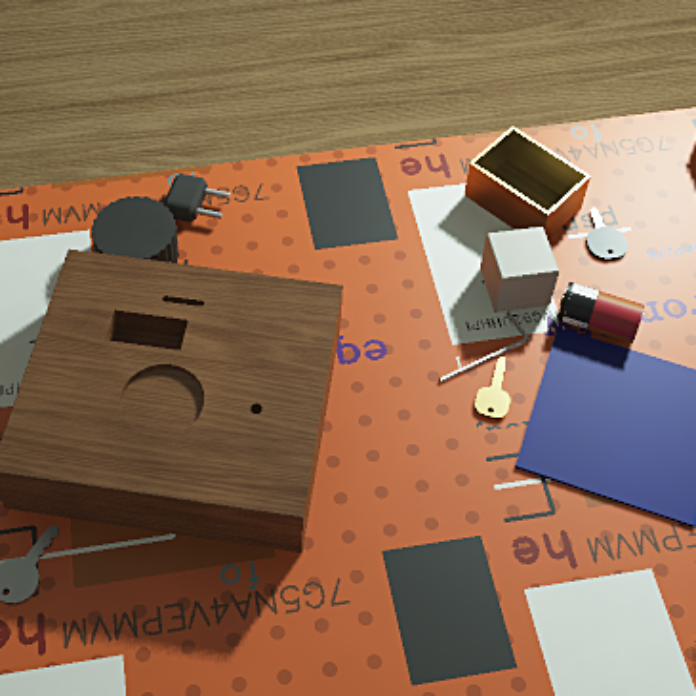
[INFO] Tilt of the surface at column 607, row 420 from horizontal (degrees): 0
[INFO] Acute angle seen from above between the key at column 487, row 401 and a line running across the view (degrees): 74
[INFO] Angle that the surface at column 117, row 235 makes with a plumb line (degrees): 90
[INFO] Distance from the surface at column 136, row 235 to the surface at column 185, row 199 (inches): 2
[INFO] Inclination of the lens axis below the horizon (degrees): 56
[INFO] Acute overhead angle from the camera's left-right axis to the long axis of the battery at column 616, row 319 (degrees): 20
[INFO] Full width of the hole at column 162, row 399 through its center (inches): 2
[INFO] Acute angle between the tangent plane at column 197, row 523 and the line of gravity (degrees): 0
